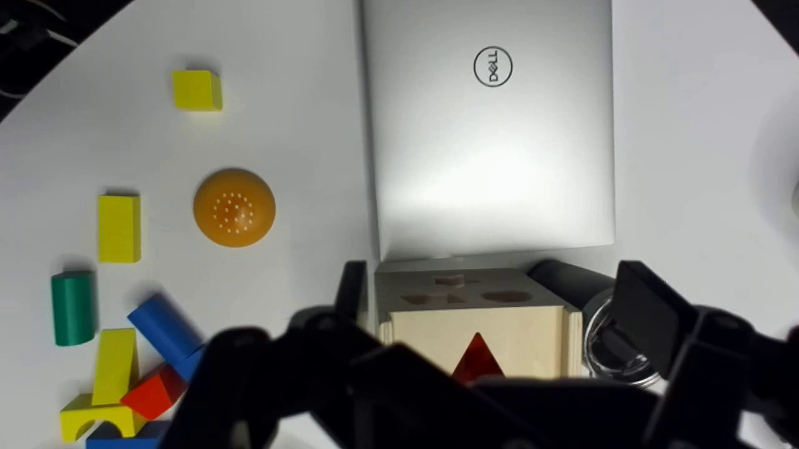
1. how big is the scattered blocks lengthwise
approximately 59 mm
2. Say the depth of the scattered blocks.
approximately 396 mm
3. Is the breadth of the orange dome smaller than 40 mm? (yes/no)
no
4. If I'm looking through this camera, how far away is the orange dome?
approximately 398 mm
